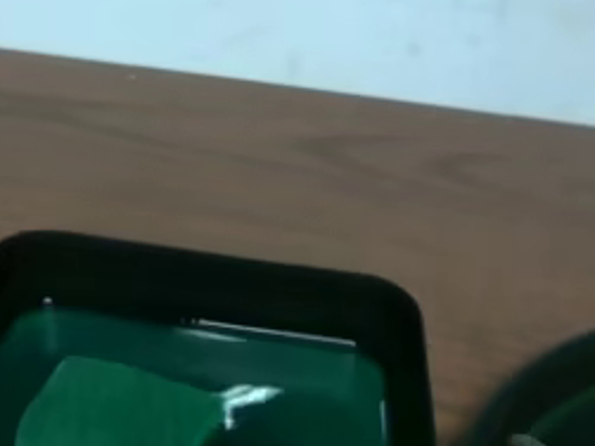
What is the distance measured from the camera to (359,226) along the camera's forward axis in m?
0.45

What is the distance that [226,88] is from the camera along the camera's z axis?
0.59 meters

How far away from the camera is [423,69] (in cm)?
58.9

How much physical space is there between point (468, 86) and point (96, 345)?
370mm

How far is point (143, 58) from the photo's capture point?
23.62 inches

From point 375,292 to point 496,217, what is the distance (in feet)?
0.56

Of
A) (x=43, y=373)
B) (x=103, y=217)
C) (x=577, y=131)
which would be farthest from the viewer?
(x=577, y=131)

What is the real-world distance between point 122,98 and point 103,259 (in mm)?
246

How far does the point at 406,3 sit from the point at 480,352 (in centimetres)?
28.8

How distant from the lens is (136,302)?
354 millimetres

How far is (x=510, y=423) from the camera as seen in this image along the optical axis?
322 millimetres

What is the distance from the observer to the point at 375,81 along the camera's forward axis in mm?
596

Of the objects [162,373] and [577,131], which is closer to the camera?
[162,373]

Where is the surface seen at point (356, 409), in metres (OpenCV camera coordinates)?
(0.024, 0.078, 0.329)

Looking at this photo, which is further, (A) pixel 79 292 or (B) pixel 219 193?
(B) pixel 219 193

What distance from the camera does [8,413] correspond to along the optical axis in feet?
0.98

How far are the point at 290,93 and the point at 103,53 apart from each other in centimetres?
15.3

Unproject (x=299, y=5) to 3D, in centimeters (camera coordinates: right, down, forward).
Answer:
(0.0, -16.0, 56.7)

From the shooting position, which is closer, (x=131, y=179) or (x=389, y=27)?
(x=131, y=179)

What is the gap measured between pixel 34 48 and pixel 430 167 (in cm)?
32.7

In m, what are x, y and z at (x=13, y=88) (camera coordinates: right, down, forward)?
(-0.212, -0.100, 0.551)

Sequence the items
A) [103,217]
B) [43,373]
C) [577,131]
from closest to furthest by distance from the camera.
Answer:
1. [43,373]
2. [103,217]
3. [577,131]

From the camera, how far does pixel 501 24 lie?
56.5cm
